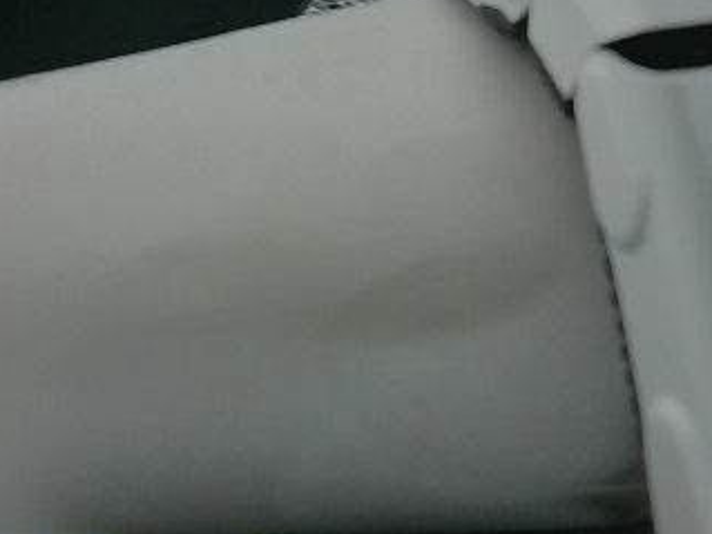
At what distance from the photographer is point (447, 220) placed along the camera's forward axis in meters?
0.107

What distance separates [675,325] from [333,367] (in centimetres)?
3.8

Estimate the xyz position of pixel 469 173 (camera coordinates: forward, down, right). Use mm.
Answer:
(108, -10, 12)

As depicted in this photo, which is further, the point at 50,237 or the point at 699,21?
the point at 50,237

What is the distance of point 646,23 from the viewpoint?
9.5 centimetres

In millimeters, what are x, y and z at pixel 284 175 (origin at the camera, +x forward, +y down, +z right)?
(112, -10, -8)

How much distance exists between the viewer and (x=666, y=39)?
96 millimetres

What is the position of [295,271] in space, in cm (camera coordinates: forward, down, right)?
(11.0, 0.0, -0.6)

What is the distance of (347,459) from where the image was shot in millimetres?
114

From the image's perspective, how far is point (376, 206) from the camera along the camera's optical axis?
109 millimetres

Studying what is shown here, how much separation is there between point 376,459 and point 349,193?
0.094 feet

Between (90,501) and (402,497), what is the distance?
0.036 m

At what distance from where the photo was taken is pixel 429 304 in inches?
4.25

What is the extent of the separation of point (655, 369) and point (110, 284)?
0.189ft

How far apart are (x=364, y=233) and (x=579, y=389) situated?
0.090ft

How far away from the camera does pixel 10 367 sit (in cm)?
11.7

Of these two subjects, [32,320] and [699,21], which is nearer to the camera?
[699,21]

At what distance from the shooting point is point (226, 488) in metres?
0.119

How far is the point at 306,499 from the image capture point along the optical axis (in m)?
0.118

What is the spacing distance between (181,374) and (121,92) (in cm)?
3.5
